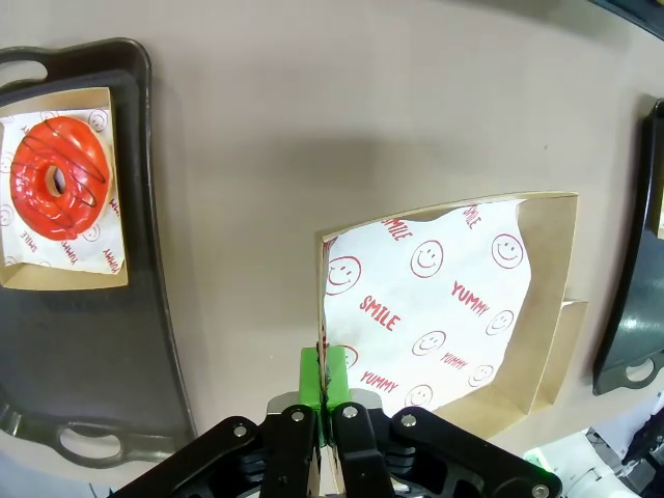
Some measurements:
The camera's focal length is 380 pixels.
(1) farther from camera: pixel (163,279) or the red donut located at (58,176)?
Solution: pixel (163,279)
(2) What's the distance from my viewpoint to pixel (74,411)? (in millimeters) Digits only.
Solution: 316
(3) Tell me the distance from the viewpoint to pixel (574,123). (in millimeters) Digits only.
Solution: 294
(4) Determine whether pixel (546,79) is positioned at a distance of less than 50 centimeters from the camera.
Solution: yep
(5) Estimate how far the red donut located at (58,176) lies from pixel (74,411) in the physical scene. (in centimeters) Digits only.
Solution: 26.3
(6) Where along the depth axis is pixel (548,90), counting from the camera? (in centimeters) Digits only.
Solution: 28.1
